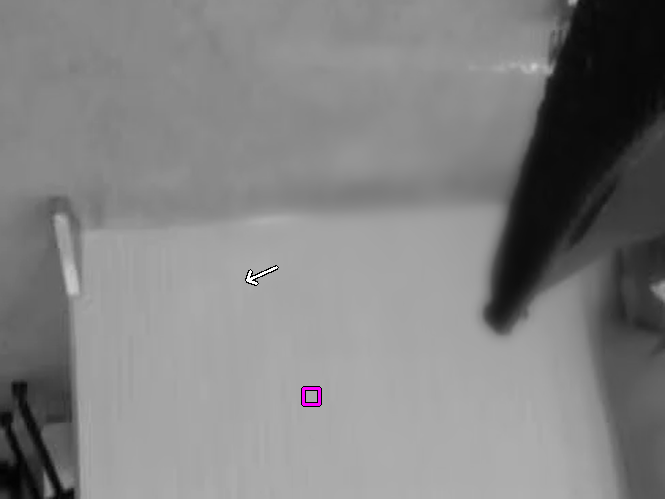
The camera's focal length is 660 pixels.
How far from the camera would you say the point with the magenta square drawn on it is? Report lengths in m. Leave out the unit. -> 1.35
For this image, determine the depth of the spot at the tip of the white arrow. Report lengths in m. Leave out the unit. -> 1.38
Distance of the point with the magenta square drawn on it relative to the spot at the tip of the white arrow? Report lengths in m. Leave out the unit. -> 0.22
